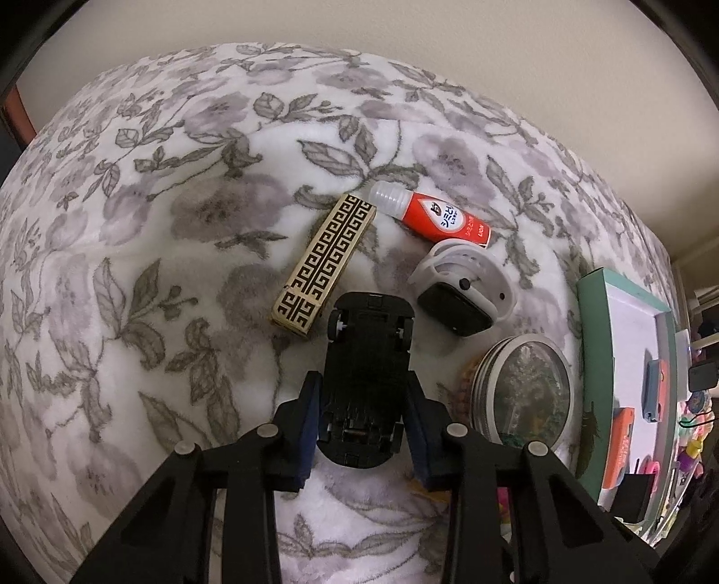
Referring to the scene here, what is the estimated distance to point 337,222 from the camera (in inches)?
5.36

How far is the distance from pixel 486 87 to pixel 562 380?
1.126ft

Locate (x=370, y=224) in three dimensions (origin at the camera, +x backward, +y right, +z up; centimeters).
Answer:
(-15.6, 0.7, 4.9)

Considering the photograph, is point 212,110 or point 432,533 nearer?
point 432,533

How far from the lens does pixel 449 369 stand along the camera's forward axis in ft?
0.458

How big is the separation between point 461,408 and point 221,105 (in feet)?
0.966

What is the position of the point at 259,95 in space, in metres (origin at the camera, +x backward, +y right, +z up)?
(-0.180, -0.089, 0.190)

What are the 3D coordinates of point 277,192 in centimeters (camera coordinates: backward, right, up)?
(-15.3, -5.0, 7.1)

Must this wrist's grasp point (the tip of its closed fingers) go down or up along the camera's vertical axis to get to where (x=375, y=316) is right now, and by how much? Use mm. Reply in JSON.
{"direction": "up", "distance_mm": 32}

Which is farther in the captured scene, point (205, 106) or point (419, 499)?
point (205, 106)

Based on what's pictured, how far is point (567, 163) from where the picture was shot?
0.770ft

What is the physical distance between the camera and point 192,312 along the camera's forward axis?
125mm

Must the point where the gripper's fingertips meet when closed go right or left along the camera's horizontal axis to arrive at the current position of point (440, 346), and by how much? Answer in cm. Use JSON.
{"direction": "right", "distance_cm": 4.4}

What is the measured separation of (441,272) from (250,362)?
10.0cm

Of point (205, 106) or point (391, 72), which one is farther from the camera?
point (391, 72)

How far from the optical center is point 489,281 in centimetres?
15.1

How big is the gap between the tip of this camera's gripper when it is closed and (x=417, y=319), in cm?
4.5

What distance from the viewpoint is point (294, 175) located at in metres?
0.158

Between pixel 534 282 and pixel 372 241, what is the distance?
0.392ft

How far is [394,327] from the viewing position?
0.109 meters

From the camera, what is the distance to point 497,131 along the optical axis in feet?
0.710

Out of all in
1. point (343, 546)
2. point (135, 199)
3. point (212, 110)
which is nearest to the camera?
point (343, 546)

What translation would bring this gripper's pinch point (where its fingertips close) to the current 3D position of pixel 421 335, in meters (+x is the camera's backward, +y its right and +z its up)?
(-0.012, 0.033, 0.021)

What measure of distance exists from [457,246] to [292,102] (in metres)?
0.184

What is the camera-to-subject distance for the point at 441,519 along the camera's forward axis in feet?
0.377

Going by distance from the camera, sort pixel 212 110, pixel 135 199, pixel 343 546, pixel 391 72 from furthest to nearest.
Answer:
pixel 391 72 > pixel 212 110 > pixel 135 199 > pixel 343 546

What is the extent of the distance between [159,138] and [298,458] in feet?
0.835
